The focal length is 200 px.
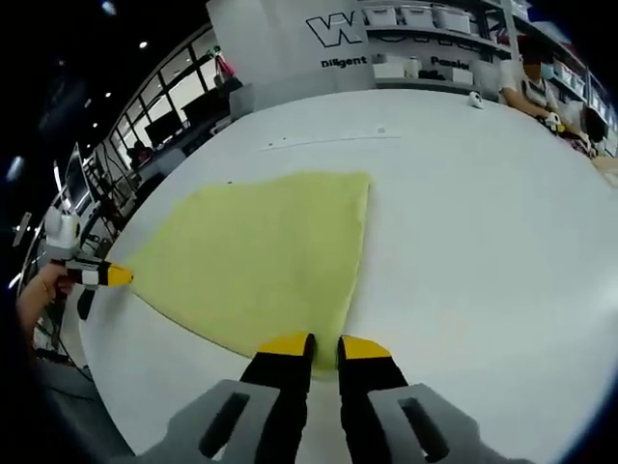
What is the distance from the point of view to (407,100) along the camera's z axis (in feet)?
1.597

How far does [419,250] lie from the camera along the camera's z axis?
6.02 inches

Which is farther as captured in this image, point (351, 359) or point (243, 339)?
point (243, 339)

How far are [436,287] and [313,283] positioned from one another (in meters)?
0.092

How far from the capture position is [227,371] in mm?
120

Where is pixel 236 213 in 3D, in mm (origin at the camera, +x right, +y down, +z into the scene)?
(-105, -35, 234)

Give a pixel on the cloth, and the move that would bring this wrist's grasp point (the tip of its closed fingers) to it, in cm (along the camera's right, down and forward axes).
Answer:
(261, 256), offset (-6.4, -4.2, 4.6)

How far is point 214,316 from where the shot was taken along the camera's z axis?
5.99 inches

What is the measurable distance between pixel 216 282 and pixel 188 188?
32.8 centimetres

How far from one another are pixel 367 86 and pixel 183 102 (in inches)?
131.60

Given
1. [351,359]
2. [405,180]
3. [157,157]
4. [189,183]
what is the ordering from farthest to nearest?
1. [157,157]
2. [189,183]
3. [405,180]
4. [351,359]

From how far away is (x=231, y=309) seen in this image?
15.1cm

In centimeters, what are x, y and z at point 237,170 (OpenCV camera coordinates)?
(-16.1, -13.7, 35.0)

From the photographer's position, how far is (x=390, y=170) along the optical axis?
234 millimetres

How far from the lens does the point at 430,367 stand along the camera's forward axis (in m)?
0.095

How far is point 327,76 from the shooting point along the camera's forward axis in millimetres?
761

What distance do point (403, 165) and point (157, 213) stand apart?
501 mm

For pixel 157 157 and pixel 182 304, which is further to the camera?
pixel 157 157
